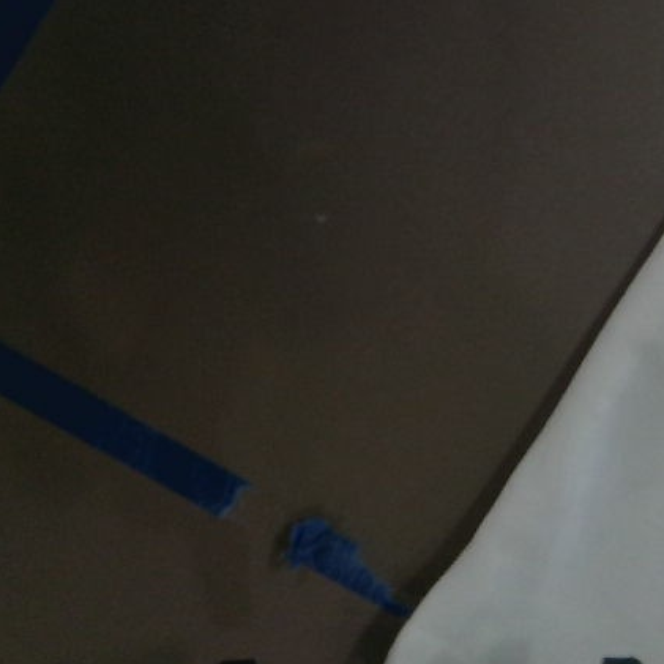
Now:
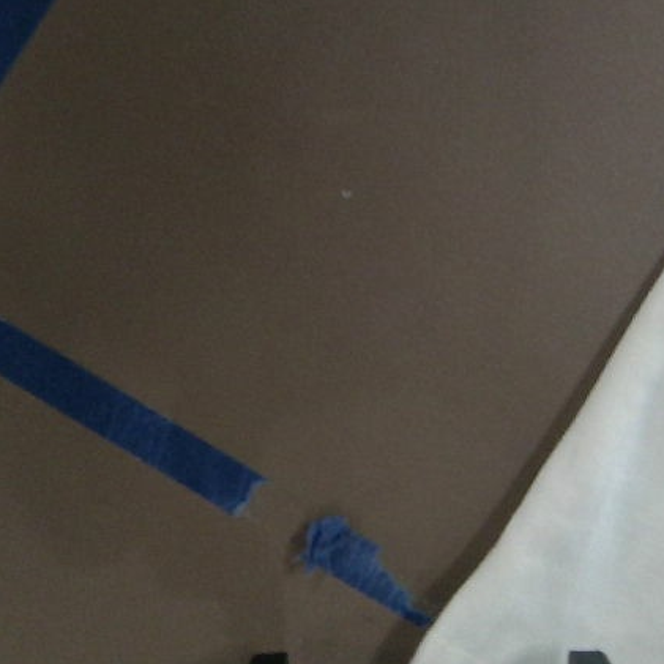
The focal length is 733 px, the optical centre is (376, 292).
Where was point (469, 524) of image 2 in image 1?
[443, 522]
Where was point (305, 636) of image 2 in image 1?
[290, 627]
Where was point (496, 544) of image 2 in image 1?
[468, 541]
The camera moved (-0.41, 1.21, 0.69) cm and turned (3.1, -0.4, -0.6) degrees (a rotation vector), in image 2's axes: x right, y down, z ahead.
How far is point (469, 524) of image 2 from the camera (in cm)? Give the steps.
Match in image 1: (443, 522)
Lens distortion: small
Without the rotation = (443, 522) rotated by (-3.1, 0.4, 0.6) degrees = (447, 567)
Shift in y = 567 - 524 = 43 px
Pixels from centre = 567 - 292 = 275 px
Depth = (focal length * move down - pixels from centre * move ahead) / shift = (733 * 1.21 - 275 * 0.69) / 43 = (886.93 - 189.75) / 43 = 697.18 / 43 = 16.2 cm
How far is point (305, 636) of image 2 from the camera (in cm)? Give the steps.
Match in image 1: (290, 627)
Lens distortion: small
Without the rotation = (290, 627) rotated by (-3.1, 0.4, 0.6) degrees = (289, 675)
Shift in y = 675 - 636 = 39 px
Pixels from centre = 675 - 292 = 383 px
Depth = (focal length * move down - pixels from centre * move ahead) / shift = (733 * 1.21 - 383 * 0.69) / 39 = (886.93 - 264.27) / 39 = 622.66 / 39 = 16.0 cm
